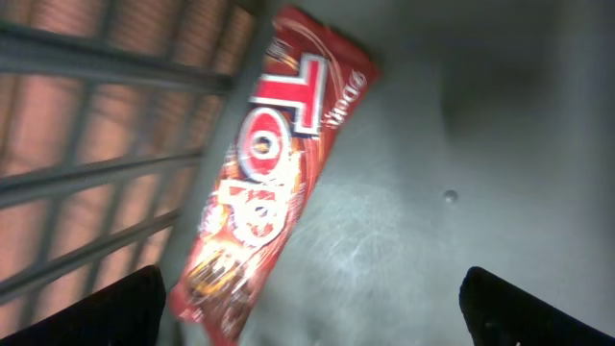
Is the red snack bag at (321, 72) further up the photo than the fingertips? yes
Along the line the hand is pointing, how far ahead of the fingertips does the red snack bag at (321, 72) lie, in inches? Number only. 2.7
